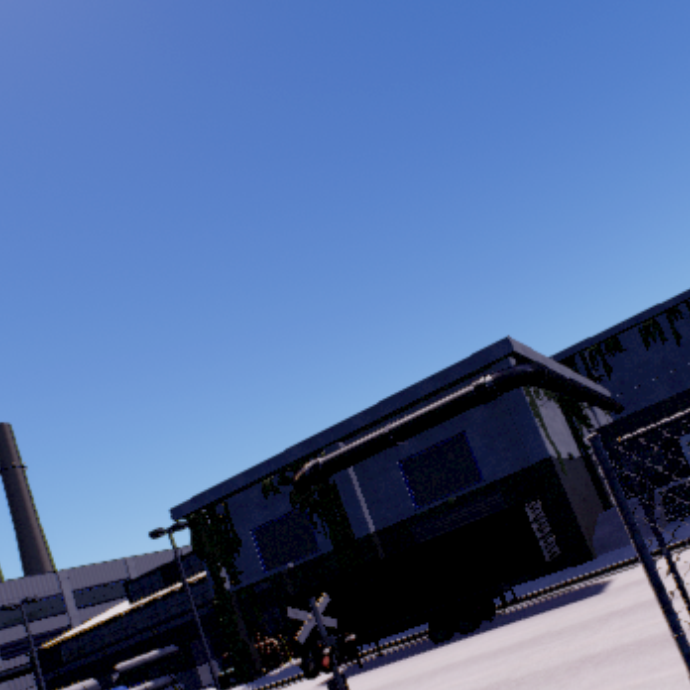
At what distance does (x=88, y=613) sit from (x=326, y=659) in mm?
67570

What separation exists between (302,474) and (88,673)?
35.4 m

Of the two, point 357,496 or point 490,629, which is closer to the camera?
point 490,629

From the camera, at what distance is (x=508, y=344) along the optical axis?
92.7ft

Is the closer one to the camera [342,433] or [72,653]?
[342,433]

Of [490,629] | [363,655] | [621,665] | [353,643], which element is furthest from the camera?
[363,655]

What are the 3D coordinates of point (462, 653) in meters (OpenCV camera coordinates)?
(3.52, 9.23, 17.51)

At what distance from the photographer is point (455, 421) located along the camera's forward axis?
30.2 metres

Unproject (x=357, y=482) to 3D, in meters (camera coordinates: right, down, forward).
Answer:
(0.82, 7.30, 32.58)

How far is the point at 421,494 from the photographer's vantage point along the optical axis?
101 ft

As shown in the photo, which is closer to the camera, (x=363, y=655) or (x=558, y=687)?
(x=558, y=687)

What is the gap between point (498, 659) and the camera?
576 inches

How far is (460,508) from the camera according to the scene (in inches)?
1172

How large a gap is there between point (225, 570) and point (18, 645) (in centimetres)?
3608

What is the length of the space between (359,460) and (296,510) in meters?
5.69

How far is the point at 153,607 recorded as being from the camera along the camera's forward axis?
5106cm

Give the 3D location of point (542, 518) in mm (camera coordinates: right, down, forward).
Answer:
(7354, 6468, 22028)

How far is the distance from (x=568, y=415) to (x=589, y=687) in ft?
93.5

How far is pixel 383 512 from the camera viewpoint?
104ft

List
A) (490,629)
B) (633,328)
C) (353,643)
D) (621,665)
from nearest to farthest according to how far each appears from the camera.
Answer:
(353,643) < (621,665) < (490,629) < (633,328)

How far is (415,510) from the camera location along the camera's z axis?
101 feet

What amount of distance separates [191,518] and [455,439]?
1668 centimetres

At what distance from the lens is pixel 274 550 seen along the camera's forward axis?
34866 millimetres
